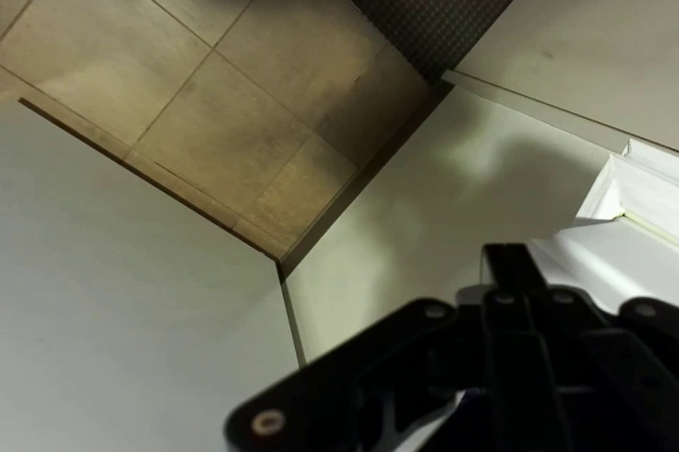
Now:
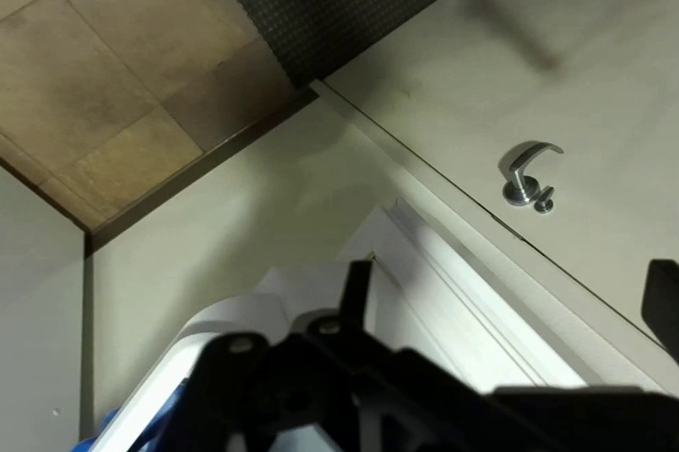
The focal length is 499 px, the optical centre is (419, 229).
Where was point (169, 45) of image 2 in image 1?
[311, 74]
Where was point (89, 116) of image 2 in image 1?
[259, 157]
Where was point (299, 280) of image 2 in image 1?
[557, 250]
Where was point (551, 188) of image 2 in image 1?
out of view
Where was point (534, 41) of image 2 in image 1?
out of view
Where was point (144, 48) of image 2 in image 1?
[291, 83]
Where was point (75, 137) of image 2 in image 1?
[252, 179]
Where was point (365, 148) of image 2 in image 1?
[518, 123]
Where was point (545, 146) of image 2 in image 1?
out of view
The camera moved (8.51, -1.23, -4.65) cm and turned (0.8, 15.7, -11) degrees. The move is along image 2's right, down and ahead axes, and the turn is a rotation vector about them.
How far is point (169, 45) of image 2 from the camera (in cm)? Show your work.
Match in image 1: (311, 74)
Lens distortion: small
Without the rotation = (311, 74) rotated by (-0.8, -15.7, 11) degrees = (192, 34)
Shift in x = 192 − 169 = 23 px
Pixels from centre = 192 − 419 = -227 px
Depth = (focal length × move right − pixels from centre × move ahead) ÷ shift = (499 × 8.51 − (-227) × (-4.65)) ÷ 23 = (4246.49 − 1055.55) ÷ 23 = 3190.94 ÷ 23 = 138.7 cm
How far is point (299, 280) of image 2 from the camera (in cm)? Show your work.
Match in image 1: (557, 250)
Lens distortion: small
Without the rotation = (557, 250) rotated by (-0.8, -15.7, 11) degrees = (411, 268)
Shift in x = 411 − 299 = 112 px
Pixels from centre = 411 − 419 = -8 px
Depth = (focal length × move right − pixels from centre × move ahead) ÷ shift = (499 × 8.51 − (-8) × (-4.65)) ÷ 112 = (4246.49 − 37.2) ÷ 112 = 4209.29 ÷ 112 = 37.6 cm
